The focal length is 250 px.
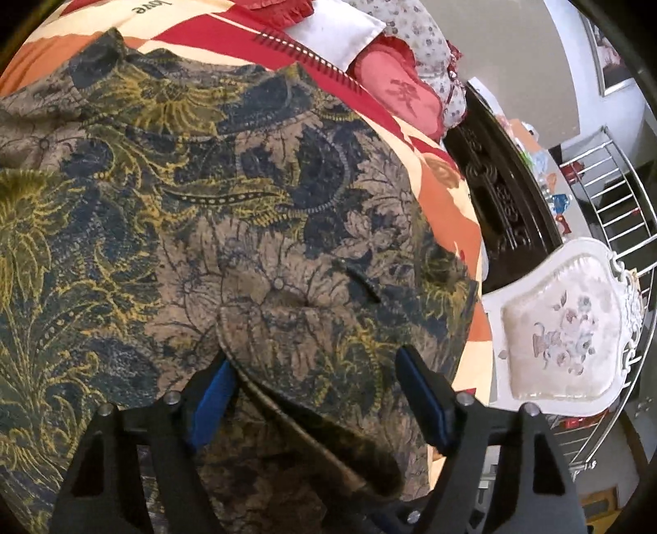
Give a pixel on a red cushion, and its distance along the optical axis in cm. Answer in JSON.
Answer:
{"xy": [406, 98], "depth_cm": 57.7}

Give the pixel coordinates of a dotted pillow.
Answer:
(423, 37)

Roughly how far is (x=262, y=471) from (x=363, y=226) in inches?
6.83

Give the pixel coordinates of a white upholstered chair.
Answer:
[566,324]

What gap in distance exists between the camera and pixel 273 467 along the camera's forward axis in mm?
108

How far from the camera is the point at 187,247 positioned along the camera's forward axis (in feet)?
0.40

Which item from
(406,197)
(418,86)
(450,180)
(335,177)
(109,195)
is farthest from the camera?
(418,86)

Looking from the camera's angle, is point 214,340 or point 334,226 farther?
point 334,226

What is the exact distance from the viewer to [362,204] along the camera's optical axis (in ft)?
0.58

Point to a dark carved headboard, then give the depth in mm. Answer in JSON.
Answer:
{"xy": [500, 197], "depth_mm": 814}

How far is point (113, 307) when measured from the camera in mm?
93

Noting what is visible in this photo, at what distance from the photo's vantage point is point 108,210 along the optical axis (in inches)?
3.76

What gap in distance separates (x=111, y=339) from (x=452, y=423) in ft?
0.47

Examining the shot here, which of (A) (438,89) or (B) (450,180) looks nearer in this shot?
(B) (450,180)

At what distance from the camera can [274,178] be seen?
5.70 inches

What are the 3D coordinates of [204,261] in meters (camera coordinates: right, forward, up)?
(-0.060, 0.125, 0.010)

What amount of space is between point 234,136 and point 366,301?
13.8cm

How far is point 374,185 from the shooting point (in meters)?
0.18

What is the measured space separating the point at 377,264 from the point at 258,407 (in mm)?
132

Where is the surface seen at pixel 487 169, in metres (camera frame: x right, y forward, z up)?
(0.759, 0.858, 0.492)

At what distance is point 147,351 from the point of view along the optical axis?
0.322 feet
